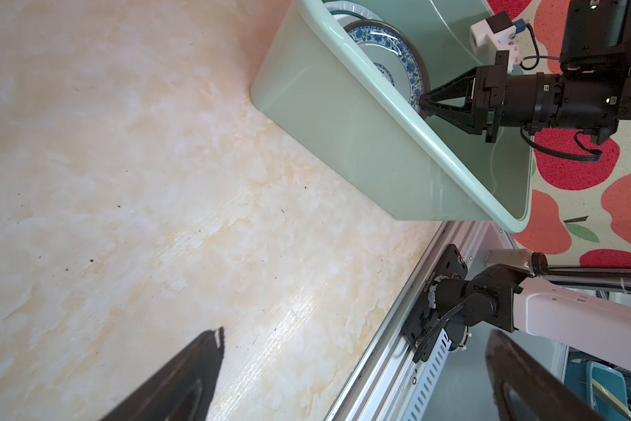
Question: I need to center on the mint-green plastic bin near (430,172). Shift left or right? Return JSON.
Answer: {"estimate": "right"}

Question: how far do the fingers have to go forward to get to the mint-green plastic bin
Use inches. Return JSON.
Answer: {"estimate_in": 7.8}

